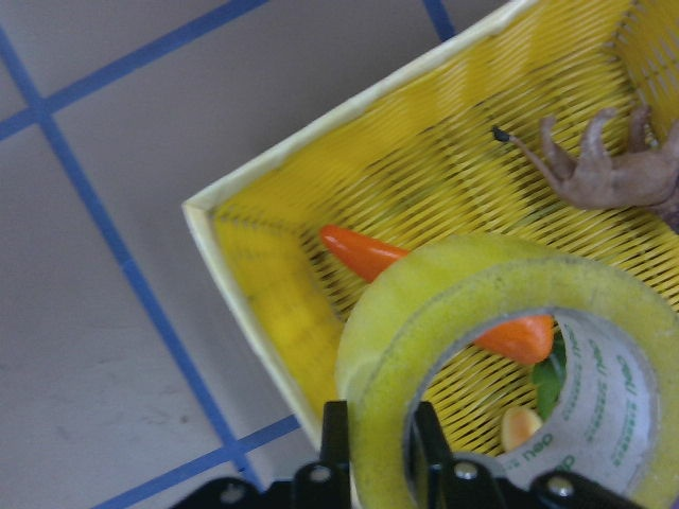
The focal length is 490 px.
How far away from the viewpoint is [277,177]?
24.9cm

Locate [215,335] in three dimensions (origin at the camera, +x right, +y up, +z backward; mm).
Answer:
(-79, -51, -309)

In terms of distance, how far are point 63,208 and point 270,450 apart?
19.9cm

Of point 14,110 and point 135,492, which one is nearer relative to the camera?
point 14,110

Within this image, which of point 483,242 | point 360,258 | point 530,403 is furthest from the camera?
point 530,403

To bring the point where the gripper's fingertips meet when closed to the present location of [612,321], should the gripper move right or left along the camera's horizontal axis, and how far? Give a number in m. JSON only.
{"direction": "right", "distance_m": 0.067}

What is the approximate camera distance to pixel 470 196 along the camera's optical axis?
29.2cm

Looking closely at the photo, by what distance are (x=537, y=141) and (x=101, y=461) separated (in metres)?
0.338

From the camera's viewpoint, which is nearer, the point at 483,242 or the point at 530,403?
the point at 483,242

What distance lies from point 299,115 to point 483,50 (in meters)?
0.109

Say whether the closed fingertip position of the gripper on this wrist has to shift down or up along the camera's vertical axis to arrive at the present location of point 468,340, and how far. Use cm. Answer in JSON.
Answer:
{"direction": "up", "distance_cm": 3.3}

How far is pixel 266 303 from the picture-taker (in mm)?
254

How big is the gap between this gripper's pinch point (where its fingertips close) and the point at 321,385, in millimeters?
104

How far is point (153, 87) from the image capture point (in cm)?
29.1

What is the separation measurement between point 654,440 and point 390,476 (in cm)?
8.4

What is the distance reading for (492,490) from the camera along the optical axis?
0.106m

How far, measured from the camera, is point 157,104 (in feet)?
0.957

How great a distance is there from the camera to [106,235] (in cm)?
30.2

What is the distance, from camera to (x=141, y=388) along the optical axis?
314 mm

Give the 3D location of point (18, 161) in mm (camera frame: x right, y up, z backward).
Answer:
(-195, 56, -296)

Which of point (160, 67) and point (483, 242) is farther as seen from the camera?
point (160, 67)

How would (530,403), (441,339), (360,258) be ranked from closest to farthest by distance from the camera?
(441,339), (360,258), (530,403)

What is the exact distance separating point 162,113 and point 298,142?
0.353 ft

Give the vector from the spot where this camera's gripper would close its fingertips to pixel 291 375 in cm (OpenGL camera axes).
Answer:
(-3.7, -0.3, -8.6)

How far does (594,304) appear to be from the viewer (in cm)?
14.1

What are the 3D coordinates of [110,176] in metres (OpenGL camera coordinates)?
(-0.139, 0.047, -0.297)

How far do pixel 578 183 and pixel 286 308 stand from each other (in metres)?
0.172
